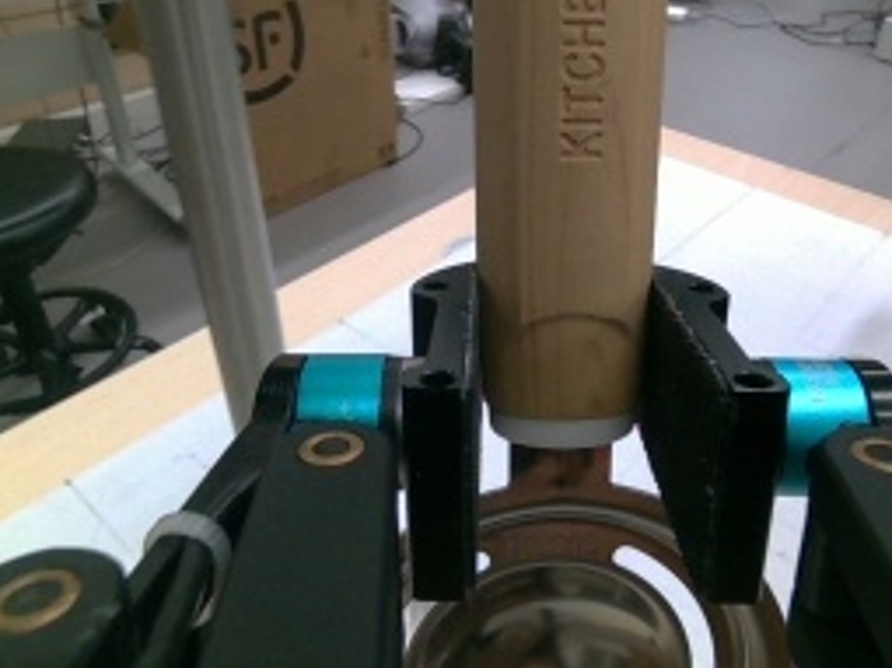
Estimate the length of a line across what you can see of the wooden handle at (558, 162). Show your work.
Real span ≈ 2.2 cm
Opposite edges: (477, 162), (655, 162)
Span in pixels = 655 - 477 = 178 px
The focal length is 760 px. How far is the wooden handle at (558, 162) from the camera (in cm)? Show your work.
Distance from the camera = focal length × real span / span in pixels = 760 × 2.2 / 178 = 9.4 cm
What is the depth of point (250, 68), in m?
1.707
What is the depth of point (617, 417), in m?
0.098
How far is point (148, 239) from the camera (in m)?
1.814
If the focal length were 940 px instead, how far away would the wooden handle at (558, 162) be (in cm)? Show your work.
Distance from the camera = focal length × real span / span in pixels = 940 × 2.2 / 178 = 11.6 cm
